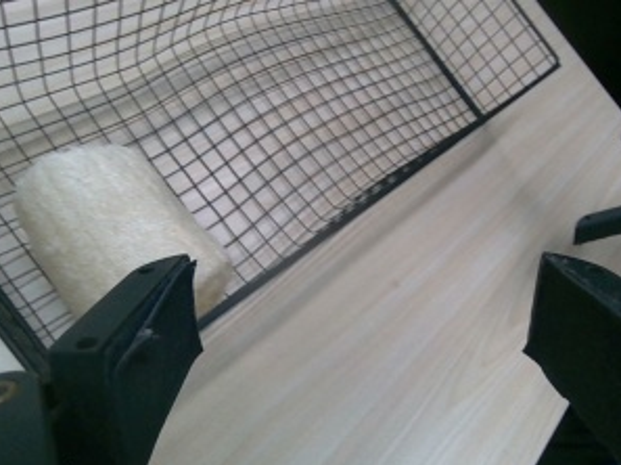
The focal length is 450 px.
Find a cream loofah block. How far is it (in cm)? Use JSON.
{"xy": [105, 220], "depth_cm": 17.1}
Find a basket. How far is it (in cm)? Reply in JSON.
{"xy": [287, 101], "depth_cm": 30.6}
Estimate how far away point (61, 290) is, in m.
0.172
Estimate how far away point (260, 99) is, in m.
0.299
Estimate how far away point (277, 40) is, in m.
0.321
